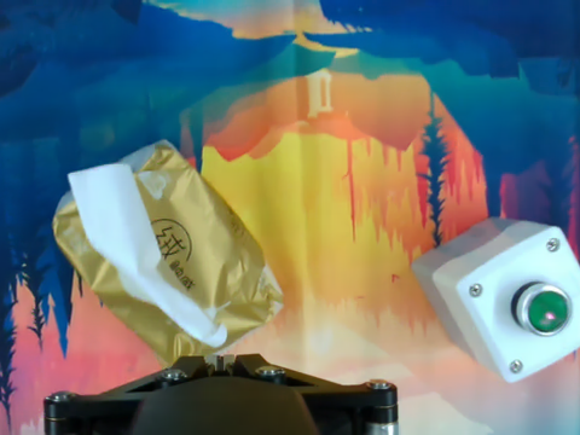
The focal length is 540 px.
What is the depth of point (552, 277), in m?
0.32
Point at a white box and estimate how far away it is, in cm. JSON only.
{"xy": [510, 296], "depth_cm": 31.5}
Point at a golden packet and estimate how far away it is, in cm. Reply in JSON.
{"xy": [166, 261], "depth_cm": 32.1}
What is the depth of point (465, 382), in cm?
39.5
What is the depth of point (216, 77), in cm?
36.8
